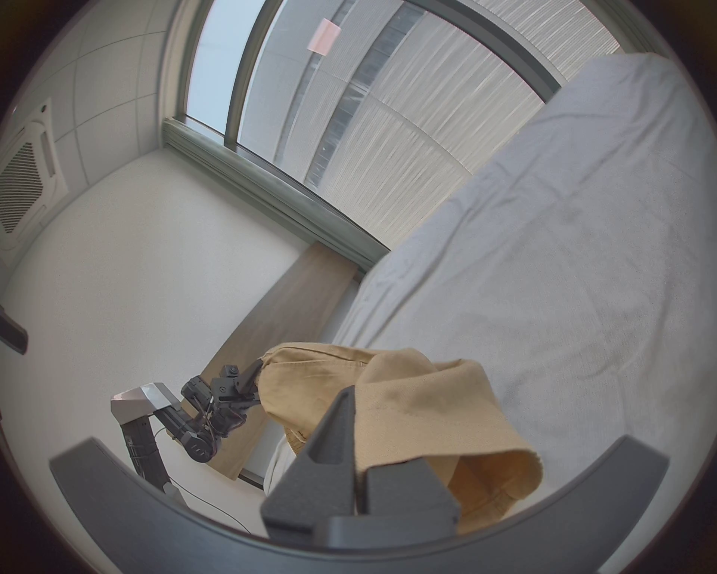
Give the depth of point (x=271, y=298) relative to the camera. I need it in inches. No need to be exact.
Close to 42 in.

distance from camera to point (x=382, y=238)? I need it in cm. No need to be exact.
Estimated at 135 cm.

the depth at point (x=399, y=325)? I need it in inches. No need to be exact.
22 in.

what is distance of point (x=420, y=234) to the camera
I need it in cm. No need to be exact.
It's about 93 cm away.

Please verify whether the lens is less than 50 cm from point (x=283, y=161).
no

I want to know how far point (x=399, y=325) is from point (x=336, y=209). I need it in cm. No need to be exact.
Estimated: 108 cm.

